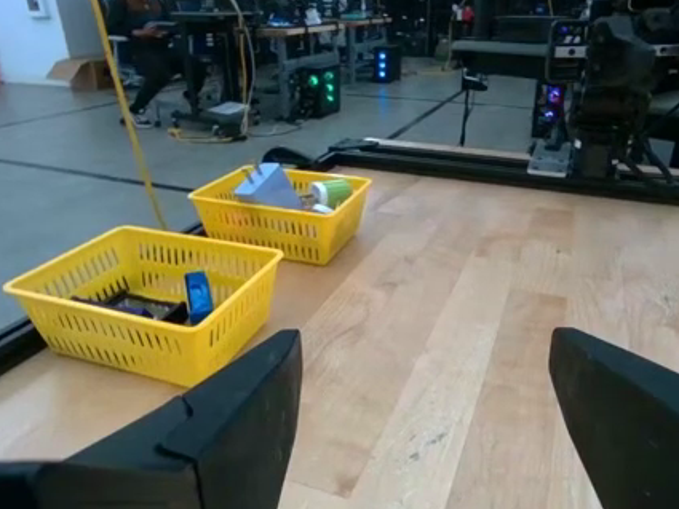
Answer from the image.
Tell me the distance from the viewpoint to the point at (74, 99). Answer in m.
5.733 meters.

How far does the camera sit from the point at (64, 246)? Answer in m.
2.579 meters.

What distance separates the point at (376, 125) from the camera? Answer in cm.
428.8 centimeters.

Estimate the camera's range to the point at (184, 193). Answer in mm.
3242 millimeters.

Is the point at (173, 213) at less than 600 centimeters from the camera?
Yes.

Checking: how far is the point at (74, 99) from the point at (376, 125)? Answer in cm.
350.7 centimeters.

